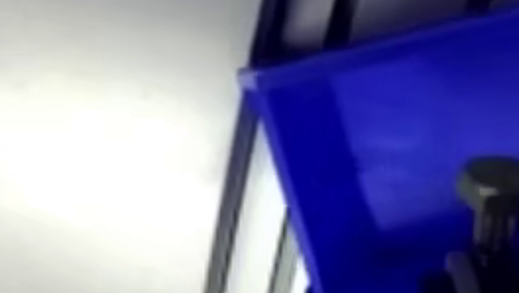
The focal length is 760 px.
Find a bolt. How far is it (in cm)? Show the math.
Position in the image: (498, 179)
Edges: (474, 231), (509, 158)
Size in pixels = √((509 - 474)² + (231 - 158)²) = 81 px
Physical size ≈ 1.8 cm
Distance = focal length × physical size / size in pixels = 760 × 1.8 / 81 = 16.9 cm
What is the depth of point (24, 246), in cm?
31.9
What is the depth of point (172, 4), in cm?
28.1
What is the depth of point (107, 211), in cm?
31.0
